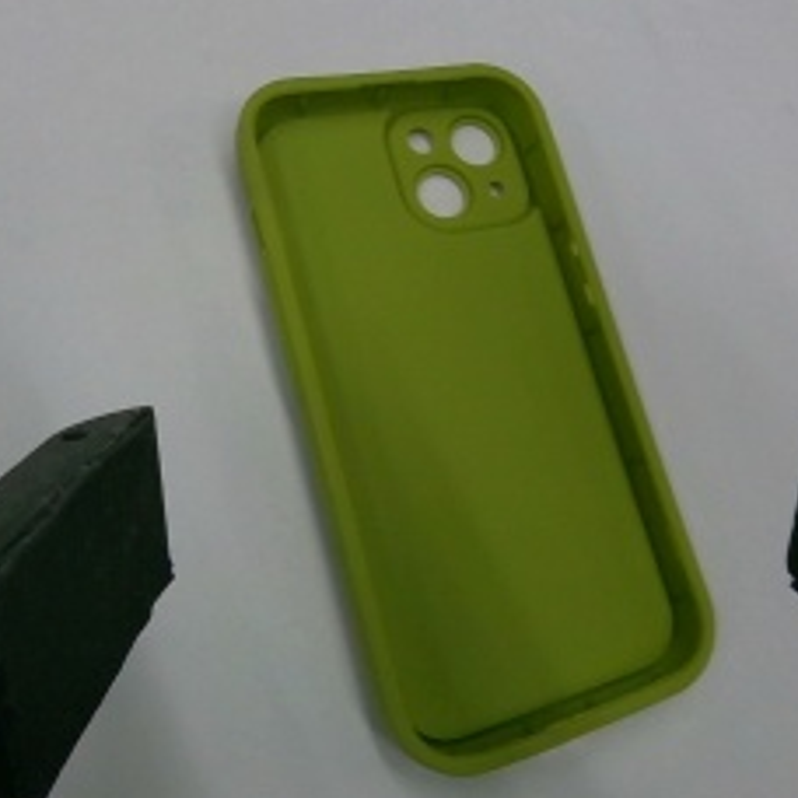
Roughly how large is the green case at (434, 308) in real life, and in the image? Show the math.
True span: about 15.7 cm
Opposite edges: (360, 75), (570, 735)
Apparent span = sqrt((570 - 360)^2 + (735 - 75)^2) = 693 px
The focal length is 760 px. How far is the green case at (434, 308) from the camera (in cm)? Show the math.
Depth = focal length * true span / apparent span = 760 * 15.7 / 693 = 17.2 cm
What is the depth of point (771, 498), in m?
0.20
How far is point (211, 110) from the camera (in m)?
0.18
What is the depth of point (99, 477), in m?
0.08
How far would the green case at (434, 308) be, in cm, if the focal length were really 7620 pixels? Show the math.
Depth = focal length * true span / apparent span = 7620 * 15.7 / 693 = 172.6 cm
